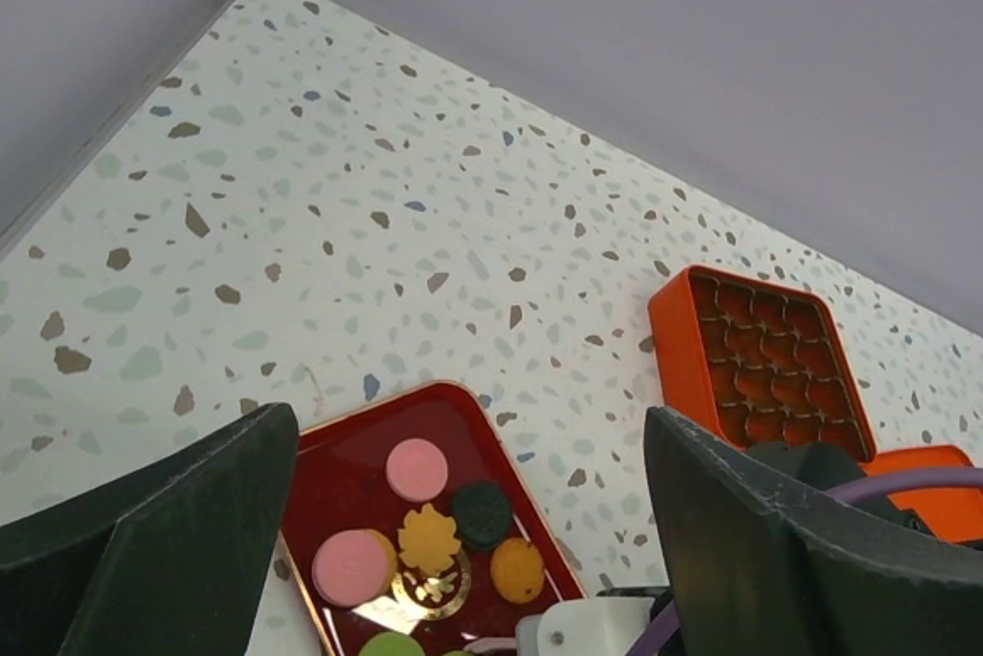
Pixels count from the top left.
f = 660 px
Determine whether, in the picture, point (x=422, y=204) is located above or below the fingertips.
Point (x=422, y=204) appears above the fingertips in the picture.
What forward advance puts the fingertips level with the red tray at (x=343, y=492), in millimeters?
123 millimeters or so.
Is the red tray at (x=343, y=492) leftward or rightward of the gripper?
It's left for the red tray at (x=343, y=492).
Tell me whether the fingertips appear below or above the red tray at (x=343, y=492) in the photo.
The fingertips appear above the red tray at (x=343, y=492) in the photo.
